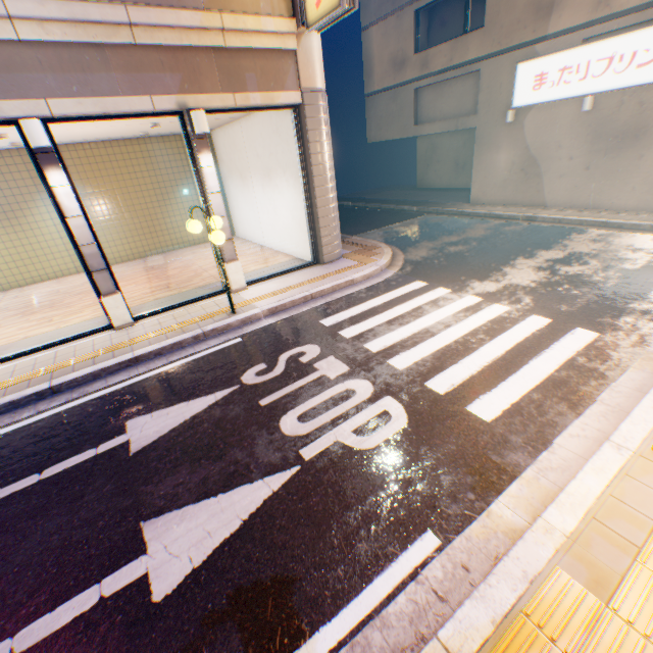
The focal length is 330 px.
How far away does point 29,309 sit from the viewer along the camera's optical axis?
9.86 m

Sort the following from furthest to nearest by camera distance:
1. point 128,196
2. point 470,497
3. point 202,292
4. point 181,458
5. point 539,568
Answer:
1. point 128,196
2. point 202,292
3. point 181,458
4. point 470,497
5. point 539,568

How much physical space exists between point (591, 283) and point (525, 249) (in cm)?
288

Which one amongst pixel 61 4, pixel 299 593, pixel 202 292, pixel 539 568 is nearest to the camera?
pixel 539 568

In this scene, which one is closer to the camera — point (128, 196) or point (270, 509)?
point (270, 509)

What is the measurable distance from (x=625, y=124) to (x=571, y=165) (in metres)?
1.78

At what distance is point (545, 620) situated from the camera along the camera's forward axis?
229 cm

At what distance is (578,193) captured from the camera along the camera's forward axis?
12.5 metres

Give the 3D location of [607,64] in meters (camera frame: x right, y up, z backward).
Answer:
(9.05, 8.43, -10.52)

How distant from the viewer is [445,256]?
33.6 ft

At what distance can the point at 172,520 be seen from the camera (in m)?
3.53

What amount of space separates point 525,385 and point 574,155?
12218 millimetres

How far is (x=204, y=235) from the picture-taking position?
15.0 meters

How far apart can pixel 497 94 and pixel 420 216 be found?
552 cm

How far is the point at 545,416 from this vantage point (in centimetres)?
417

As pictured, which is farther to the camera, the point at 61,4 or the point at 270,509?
the point at 61,4

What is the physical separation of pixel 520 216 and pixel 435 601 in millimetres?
13997

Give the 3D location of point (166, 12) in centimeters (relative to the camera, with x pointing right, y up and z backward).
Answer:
(-301, 592, -616)

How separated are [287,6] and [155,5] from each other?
2.81m

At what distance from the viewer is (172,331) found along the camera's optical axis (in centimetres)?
727

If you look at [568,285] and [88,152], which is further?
[88,152]

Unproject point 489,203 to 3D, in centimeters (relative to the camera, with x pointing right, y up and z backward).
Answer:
(773, 584, -1550)

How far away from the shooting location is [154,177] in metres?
13.2
